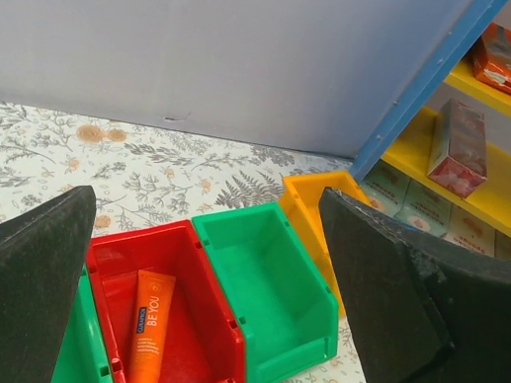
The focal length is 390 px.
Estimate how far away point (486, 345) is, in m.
0.062
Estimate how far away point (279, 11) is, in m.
0.552
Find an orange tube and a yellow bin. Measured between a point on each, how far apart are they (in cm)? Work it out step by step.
Orange tube: at (152, 302), depth ≈ 41.5 cm
Yellow bin: at (308, 223), depth ≈ 48.4 cm
Gap in the image plane ≈ 19.8 cm
Depth gap = 48.4 − 41.5 = 6.9 cm
Distance = √(gap in the image plane² + depth gap²) = √(19.8² + 6.9²) = 21.0 cm
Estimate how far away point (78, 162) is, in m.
0.552
